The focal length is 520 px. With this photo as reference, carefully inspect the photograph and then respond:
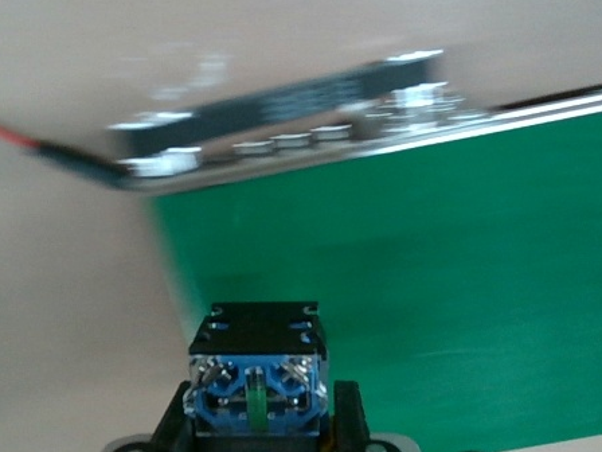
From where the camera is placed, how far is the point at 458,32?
234mm

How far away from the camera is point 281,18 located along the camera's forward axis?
0.229m

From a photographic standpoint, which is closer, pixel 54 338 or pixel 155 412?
pixel 54 338

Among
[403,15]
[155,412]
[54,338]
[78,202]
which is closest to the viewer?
[403,15]

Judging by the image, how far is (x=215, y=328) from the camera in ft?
0.476

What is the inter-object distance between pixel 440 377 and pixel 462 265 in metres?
0.052

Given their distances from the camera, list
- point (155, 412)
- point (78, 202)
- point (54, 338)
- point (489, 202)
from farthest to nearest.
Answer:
point (155, 412)
point (54, 338)
point (78, 202)
point (489, 202)

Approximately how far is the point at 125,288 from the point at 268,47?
0.480 ft

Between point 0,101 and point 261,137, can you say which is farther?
point 0,101

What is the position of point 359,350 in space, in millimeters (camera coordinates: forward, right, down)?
(214, 24, 51)

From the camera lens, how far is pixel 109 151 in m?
0.251

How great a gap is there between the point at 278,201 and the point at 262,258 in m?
0.024

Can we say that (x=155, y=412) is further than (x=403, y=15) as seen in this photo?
Yes

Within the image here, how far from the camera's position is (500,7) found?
23.0 cm

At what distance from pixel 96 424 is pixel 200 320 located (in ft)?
0.515

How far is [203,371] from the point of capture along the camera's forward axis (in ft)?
0.435

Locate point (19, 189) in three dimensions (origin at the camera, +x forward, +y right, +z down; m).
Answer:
(0.257, -0.140, -0.018)

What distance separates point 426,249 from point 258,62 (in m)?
0.114

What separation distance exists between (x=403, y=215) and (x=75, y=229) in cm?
17.0

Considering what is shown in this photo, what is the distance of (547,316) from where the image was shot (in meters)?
0.209

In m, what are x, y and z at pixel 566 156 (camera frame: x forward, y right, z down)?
(0.184, 0.095, -0.025)

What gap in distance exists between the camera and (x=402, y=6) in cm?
22.9

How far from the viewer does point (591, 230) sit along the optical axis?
0.195 meters
